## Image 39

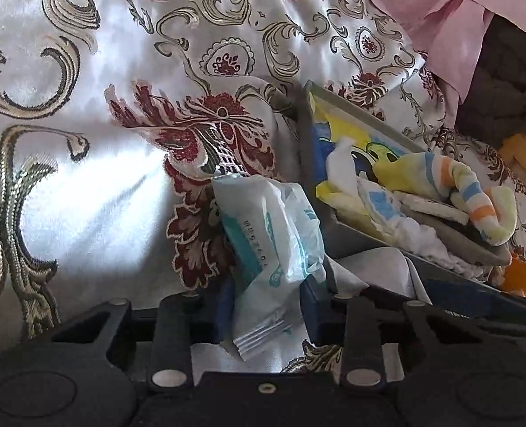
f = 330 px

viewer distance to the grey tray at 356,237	216 millimeters.
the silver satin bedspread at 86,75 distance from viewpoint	139 millimeters.
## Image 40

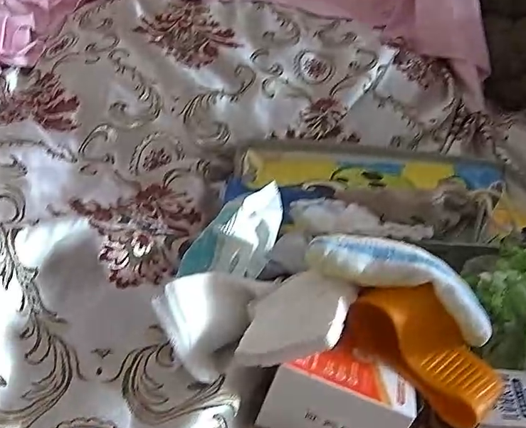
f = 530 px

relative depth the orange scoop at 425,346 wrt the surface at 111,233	-106 millimeters.
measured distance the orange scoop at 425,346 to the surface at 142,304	192 millimeters.
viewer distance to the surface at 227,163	632 millimeters.
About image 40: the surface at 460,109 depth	835 millimeters.
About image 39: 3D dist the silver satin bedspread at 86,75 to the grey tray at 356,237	190 millimeters.
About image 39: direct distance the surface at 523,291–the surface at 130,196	386 millimeters.
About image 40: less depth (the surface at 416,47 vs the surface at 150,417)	The surface at 150,417.
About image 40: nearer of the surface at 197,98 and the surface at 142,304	The surface at 142,304.
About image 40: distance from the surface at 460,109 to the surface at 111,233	653 millimeters.
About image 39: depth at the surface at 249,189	138 millimeters.
